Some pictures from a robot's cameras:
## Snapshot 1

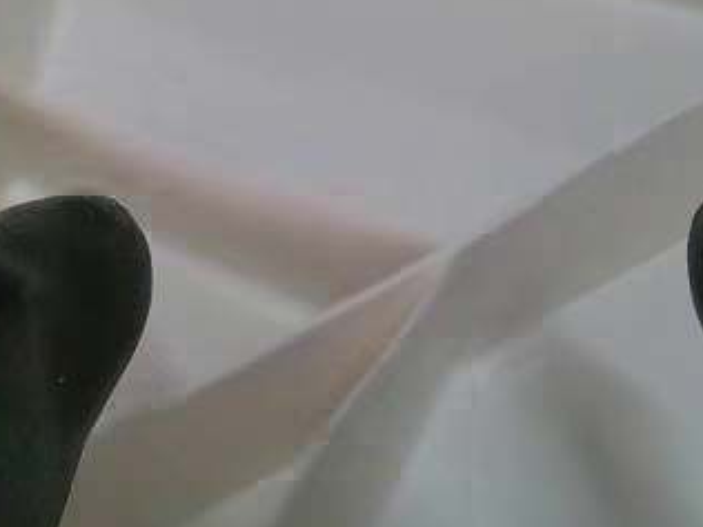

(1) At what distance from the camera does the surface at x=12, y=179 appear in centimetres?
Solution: around 15.6 centimeters
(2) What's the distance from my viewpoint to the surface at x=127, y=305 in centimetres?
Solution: around 10.0 centimeters
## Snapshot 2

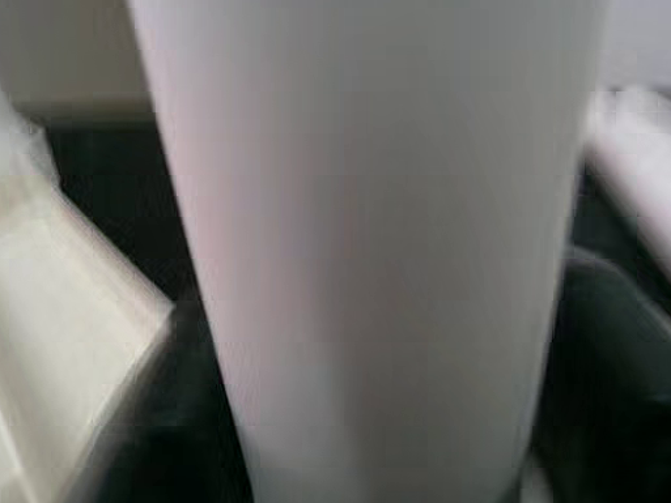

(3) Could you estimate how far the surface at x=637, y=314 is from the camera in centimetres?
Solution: around 6.1 centimeters
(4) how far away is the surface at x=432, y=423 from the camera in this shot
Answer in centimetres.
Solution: around 5.5 centimeters
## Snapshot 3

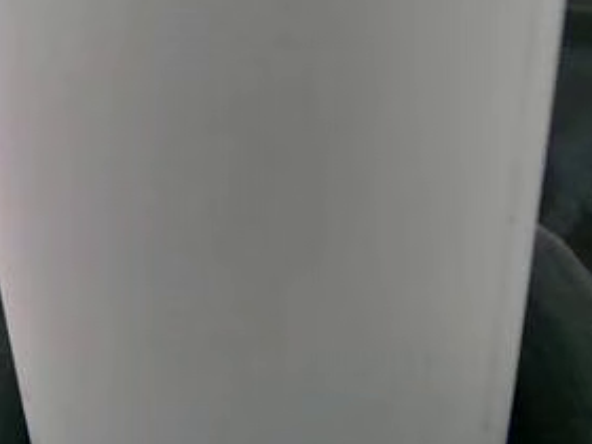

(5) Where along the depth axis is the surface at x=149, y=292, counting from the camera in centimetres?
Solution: around 5.3 centimeters
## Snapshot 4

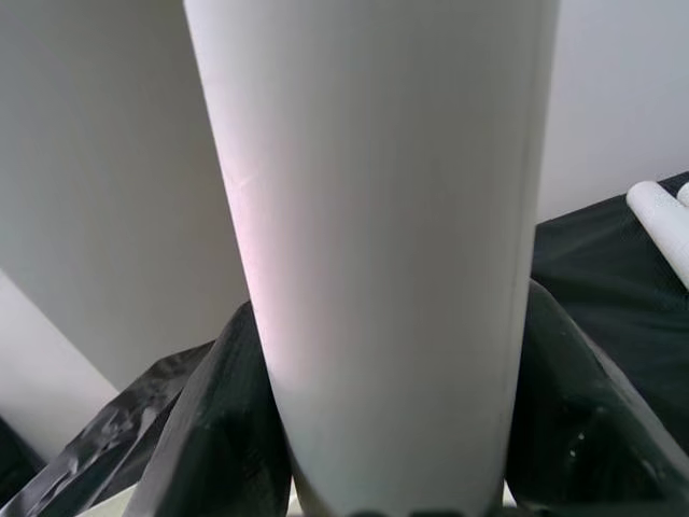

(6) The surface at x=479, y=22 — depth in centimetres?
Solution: around 4.9 centimeters
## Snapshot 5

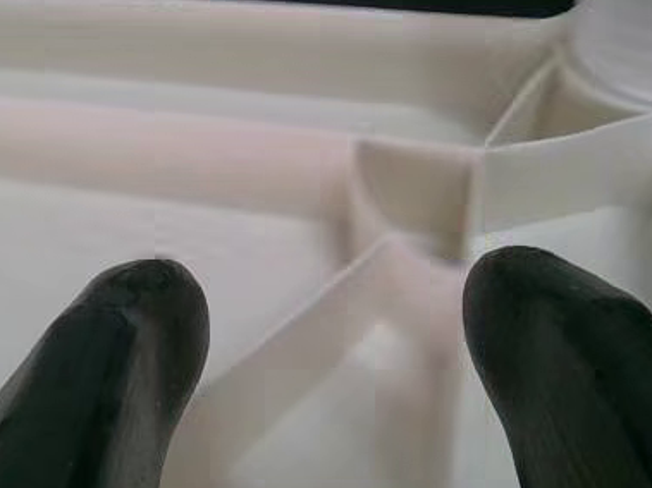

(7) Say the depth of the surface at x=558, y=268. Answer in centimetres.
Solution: around 8.9 centimeters
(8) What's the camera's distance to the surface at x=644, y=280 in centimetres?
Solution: around 18.0 centimeters
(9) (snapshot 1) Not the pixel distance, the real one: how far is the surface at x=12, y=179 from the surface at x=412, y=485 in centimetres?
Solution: around 8.5 centimeters
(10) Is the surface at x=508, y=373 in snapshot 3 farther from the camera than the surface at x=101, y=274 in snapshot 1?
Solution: no
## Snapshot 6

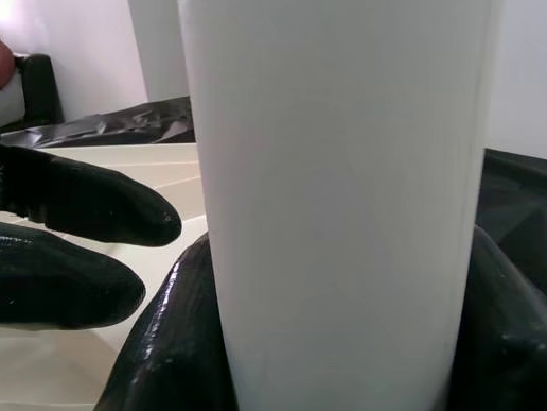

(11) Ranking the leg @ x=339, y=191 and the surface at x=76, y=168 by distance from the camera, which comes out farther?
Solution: the surface at x=76, y=168
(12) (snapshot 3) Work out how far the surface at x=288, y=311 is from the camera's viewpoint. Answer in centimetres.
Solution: around 5.3 centimeters
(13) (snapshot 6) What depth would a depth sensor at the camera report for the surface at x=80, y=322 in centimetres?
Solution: around 11.1 centimeters
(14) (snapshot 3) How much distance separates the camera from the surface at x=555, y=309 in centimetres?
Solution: around 6.9 centimeters
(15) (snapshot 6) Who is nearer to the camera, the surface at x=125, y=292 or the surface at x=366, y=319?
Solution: the surface at x=366, y=319
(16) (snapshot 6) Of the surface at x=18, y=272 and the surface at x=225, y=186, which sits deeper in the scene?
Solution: the surface at x=18, y=272
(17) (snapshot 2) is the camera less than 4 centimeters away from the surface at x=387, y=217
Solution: no
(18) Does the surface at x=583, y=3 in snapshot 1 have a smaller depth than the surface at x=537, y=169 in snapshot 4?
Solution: no
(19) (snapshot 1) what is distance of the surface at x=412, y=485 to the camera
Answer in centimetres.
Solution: around 13.3 centimeters
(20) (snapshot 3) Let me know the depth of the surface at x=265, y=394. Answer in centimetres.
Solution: around 5.4 centimeters
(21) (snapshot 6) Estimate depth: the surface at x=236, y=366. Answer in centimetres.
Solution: around 6.2 centimeters
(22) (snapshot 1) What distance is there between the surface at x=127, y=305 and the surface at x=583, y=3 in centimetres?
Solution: around 13.3 centimeters
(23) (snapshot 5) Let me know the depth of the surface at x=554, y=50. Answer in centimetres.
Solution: around 20.6 centimeters
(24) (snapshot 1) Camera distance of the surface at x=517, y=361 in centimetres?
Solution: around 14.0 centimeters
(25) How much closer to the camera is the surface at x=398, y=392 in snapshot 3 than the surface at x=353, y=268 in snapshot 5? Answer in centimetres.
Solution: 11.7 centimeters
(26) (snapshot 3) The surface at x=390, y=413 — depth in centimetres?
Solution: around 5.6 centimeters
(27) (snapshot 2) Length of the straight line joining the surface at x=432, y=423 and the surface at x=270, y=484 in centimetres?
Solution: around 2.2 centimeters
